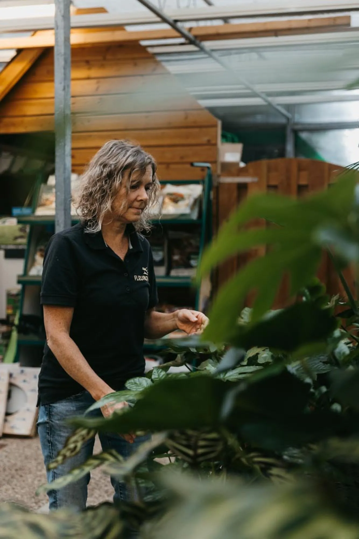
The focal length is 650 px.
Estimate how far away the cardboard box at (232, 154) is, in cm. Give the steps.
Opposite edges: (219, 153), (242, 153)
Real size ≈ 19.4 cm
Apparent size = 242 − 219 = 23 px
Depth = focal length × real size ÷ apparent size = 650 × 19.4 ÷ 23 = 548.3 cm
